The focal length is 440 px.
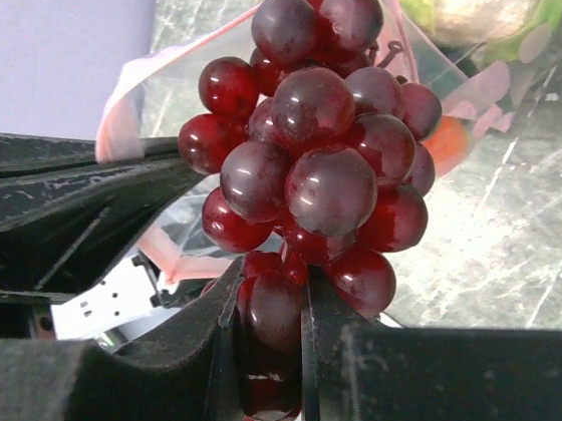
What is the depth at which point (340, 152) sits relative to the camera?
3.93 inches

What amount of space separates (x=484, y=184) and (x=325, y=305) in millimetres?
322

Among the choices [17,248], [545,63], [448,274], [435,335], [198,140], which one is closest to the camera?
[435,335]

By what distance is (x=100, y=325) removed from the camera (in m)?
0.436

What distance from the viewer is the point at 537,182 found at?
0.341 meters

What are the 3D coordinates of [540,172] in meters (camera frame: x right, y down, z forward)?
(0.207, -0.030, 0.338)

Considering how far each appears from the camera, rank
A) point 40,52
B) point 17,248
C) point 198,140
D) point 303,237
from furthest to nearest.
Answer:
point 40,52 > point 17,248 > point 198,140 > point 303,237

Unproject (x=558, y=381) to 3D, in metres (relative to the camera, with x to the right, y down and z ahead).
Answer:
(0.020, 0.012, 0.031)

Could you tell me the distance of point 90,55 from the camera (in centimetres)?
60.8

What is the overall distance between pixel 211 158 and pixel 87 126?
1.955ft

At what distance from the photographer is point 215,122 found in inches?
5.47

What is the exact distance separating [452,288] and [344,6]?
0.342 m

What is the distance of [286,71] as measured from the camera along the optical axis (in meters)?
0.133

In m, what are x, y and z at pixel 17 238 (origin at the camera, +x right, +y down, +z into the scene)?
(-0.093, 0.010, 0.156)

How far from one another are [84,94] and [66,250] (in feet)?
1.770

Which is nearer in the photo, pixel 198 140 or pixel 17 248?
pixel 198 140

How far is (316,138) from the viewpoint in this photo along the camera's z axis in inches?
4.19

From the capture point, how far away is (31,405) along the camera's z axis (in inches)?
1.22

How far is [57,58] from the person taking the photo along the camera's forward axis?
1.899ft

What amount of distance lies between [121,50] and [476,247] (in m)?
0.543

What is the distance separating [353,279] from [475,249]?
0.308 meters

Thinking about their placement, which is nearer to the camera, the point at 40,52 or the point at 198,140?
the point at 198,140

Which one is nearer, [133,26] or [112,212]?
[112,212]
